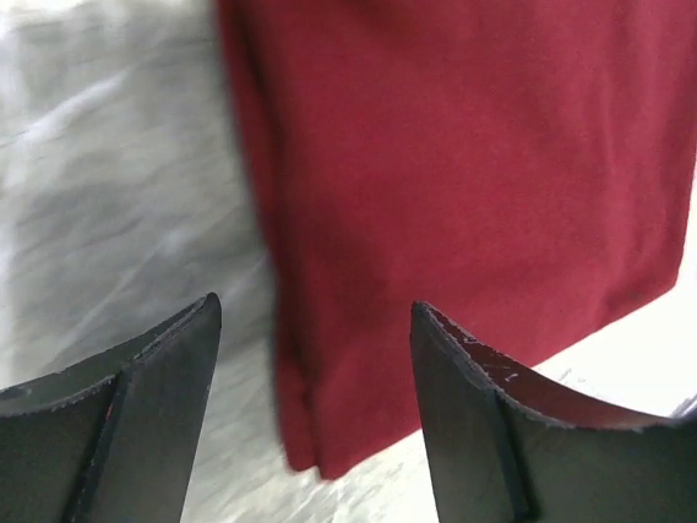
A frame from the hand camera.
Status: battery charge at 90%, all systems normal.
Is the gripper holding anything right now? No, its two fingers are open and nothing is clasped between them.
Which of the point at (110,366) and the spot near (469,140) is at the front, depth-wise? point at (110,366)
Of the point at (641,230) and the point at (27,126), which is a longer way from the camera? point at (641,230)
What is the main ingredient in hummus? Chickpeas
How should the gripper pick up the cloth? Pinch a folded edge or corner gently, keeping the layers together, and lift it slowly.
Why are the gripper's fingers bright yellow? They aren't yellow; they're dark grey.
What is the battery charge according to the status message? The battery charge is at 90%.
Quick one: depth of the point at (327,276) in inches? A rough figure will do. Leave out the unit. 7
